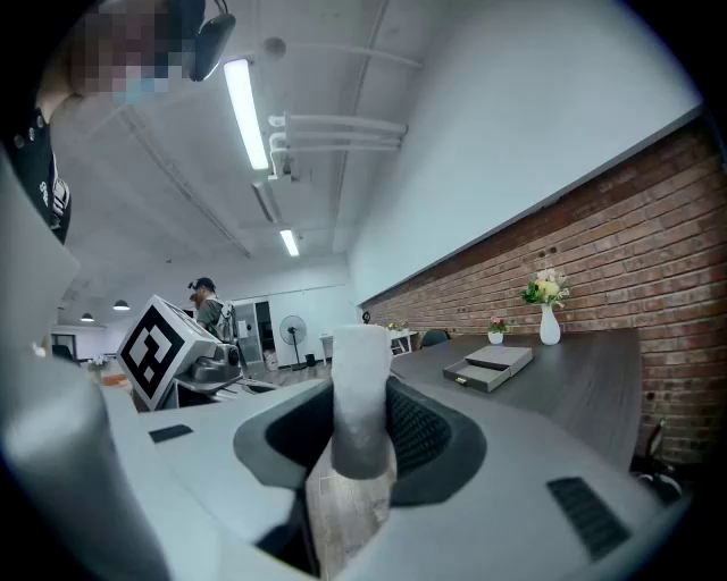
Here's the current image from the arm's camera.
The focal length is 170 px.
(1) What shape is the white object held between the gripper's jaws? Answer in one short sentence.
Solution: It is roughly cylindrical.
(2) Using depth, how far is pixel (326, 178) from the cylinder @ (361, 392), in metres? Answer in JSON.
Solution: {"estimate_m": 2.87}
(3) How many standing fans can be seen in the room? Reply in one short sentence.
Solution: There is one standing fan.
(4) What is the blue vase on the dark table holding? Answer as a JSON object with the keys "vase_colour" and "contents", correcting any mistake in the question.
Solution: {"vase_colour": "white, not blue", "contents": "flowers"}
